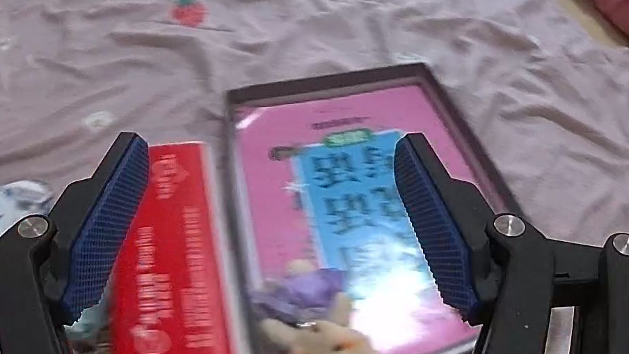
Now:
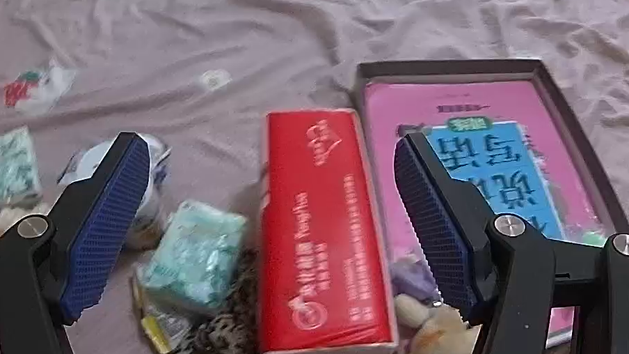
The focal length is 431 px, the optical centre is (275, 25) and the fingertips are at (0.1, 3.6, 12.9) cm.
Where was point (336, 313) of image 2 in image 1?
[177, 340]
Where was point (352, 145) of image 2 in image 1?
[198, 176]
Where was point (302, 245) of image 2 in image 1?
[144, 276]
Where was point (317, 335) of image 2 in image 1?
out of view
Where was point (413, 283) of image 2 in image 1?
[275, 307]
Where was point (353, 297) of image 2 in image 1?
[190, 324]
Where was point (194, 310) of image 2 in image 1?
[75, 340]
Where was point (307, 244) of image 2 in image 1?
[149, 275]
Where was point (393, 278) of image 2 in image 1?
[255, 303]
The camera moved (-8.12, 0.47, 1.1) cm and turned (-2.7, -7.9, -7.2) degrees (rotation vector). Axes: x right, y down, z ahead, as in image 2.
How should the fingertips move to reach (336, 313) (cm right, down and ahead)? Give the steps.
Match in image 1: (177, 340)
Lens distortion: too large to triangulate
Depth by eye ≈ 19.0 cm
Right of the camera ≈ 3.2 cm
Down from the camera ≈ 15.3 cm
Offset = (right, down, depth) − fingertips = (3.2, 15.3, 19.0) − (0.1, 3.6, 12.9) = (3.1, 11.7, 6.1) cm
Between the fingers? no
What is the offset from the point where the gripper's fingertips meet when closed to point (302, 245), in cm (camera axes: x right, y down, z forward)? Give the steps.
Match in image 1: (144, 276)
Lens distortion: too large to triangulate
Depth by eye ≈ 22.7 cm
Right of the camera ≈ 1.6 cm
Down from the camera ≈ 12.8 cm
Offset = (right, down, depth) − fingertips = (1.6, 12.8, 22.7) − (0.1, 3.6, 12.9) = (1.5, 9.2, 9.8) cm
Between the fingers? no
